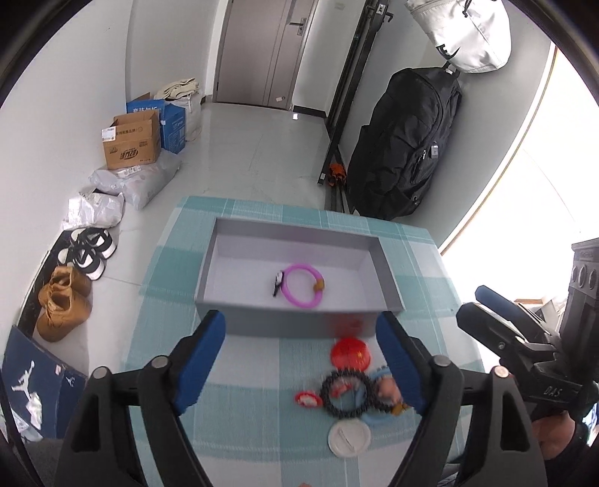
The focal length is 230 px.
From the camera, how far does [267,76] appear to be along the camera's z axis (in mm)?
1781

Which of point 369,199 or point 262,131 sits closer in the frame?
point 369,199

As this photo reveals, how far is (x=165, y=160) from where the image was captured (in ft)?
2.975

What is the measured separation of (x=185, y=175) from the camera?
1.021 meters

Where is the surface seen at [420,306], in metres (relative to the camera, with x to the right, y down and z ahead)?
(0.165, 0.068, 0.277)

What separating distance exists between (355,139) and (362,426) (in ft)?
4.185

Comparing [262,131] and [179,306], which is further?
[262,131]

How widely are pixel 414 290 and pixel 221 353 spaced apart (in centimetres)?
25.8

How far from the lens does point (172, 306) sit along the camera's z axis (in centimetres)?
20.5

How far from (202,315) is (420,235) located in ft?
1.249

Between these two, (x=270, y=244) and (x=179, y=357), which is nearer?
(x=179, y=357)

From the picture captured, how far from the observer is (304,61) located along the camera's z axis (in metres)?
1.655

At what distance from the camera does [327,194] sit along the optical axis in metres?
1.124

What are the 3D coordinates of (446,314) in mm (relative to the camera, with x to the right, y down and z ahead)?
(212, 84, 274)

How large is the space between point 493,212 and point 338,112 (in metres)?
1.797

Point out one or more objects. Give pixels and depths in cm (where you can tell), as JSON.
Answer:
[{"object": "red round badge", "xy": [350, 352], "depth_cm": 21.3}, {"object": "grey open box", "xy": [210, 262]}, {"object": "door", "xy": [262, 49]}, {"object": "table", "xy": [262, 431], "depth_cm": 15.1}, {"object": "pink bracelet", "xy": [300, 300]}, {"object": "light blue bracelet", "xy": [378, 418]}]

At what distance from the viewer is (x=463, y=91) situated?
1.106 feet

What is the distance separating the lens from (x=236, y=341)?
0.662 feet
